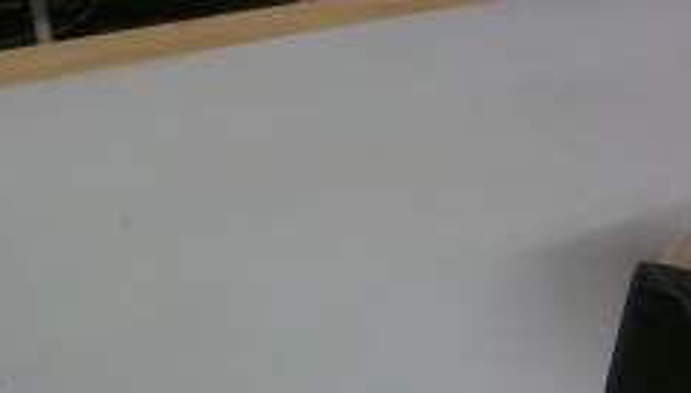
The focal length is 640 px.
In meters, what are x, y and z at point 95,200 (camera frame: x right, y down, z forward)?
(-0.115, 0.001, 0.280)

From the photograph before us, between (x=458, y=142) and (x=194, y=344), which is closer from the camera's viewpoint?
(x=194, y=344)

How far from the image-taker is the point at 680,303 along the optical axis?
83 millimetres

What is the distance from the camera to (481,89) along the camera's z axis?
41.2cm

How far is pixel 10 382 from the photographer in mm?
196

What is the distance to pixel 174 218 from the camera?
0.908 ft

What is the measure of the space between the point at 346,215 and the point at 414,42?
0.674 feet

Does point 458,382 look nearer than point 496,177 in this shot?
Yes

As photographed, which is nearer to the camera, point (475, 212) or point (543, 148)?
point (475, 212)

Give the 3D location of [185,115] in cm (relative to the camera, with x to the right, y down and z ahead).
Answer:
(-8.9, -4.5, 34.9)

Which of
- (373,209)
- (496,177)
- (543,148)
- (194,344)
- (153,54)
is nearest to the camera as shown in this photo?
(194,344)

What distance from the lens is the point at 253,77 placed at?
39.3 centimetres

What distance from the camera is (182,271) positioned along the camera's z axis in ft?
0.821

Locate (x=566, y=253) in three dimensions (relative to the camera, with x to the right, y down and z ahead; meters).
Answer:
(0.093, 0.026, 0.292)

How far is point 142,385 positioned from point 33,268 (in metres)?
0.077

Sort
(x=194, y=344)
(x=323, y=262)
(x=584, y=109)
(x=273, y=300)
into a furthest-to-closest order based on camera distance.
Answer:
(x=584, y=109), (x=323, y=262), (x=273, y=300), (x=194, y=344)

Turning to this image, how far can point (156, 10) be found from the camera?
1.972 m

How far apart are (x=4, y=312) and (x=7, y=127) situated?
0.138 m

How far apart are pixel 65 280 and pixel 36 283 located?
11 millimetres

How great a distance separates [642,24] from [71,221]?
1.463 ft

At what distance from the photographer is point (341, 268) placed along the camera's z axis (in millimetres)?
265

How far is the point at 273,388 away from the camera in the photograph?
211 mm

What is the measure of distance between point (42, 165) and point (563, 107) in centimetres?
29.5
